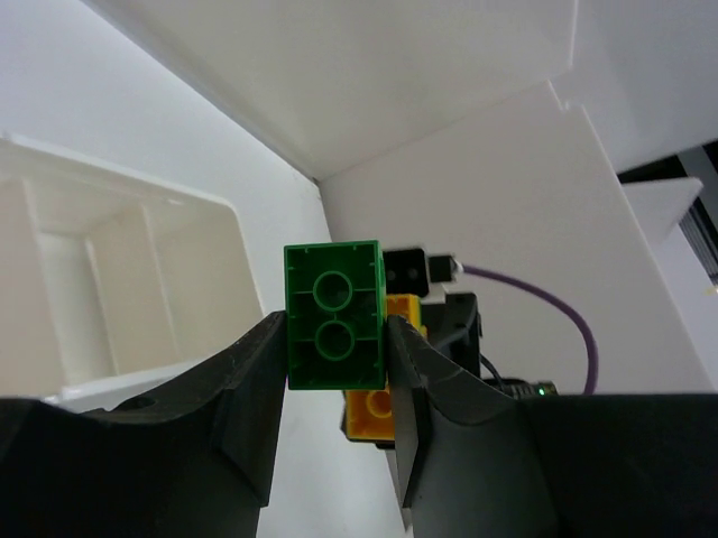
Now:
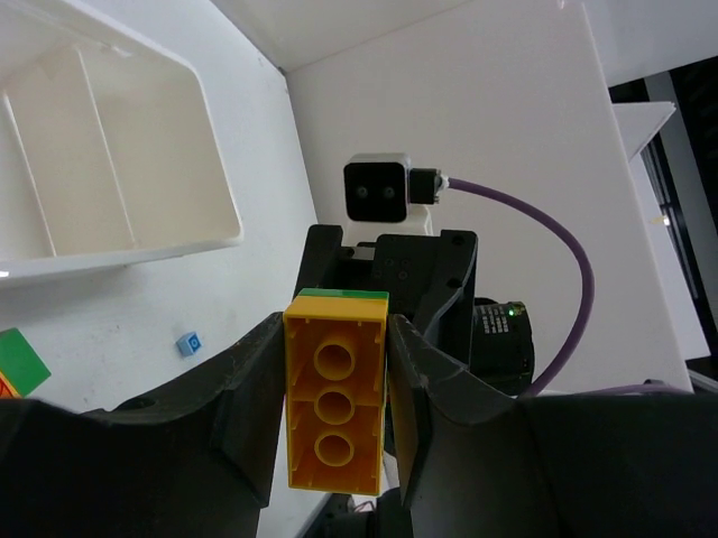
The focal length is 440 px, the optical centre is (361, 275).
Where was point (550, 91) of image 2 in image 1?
[561, 183]
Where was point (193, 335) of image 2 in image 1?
hidden
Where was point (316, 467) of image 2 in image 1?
moved
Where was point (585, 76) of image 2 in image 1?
[593, 168]
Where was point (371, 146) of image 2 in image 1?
[398, 242]
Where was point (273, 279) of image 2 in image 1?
hidden
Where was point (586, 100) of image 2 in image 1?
[597, 189]
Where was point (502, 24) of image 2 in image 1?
[510, 128]
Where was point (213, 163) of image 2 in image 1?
[246, 280]
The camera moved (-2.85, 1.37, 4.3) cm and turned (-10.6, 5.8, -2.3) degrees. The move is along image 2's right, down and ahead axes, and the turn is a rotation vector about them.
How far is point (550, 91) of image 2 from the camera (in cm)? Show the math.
In image 1: (561, 183)
Lens distortion: small
Without the rotation = (561, 183) rotated by (10.6, -5.8, 2.3) degrees = (524, 107)
Shift in x = 524 - 550 = -26 px
Pixels from centre = 524 - 361 = 163 px
Depth = (focal length · move right - pixels from centre · move ahead) / shift = (440 · (-2.85) - 163 · 4.3) / (-26) = (-1254 - 700.9) / (-26) = -1954.9 / (-26) = 75.2 cm
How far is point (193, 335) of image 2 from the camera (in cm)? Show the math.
In image 1: hidden, so can't triangulate
Depth ≈ 38.5 cm
